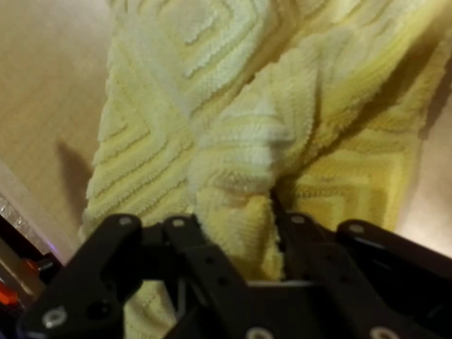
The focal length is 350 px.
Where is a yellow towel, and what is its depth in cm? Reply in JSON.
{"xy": [270, 91], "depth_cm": 13.4}
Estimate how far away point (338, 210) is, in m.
0.150
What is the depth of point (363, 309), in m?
0.077
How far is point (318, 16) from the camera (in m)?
0.143
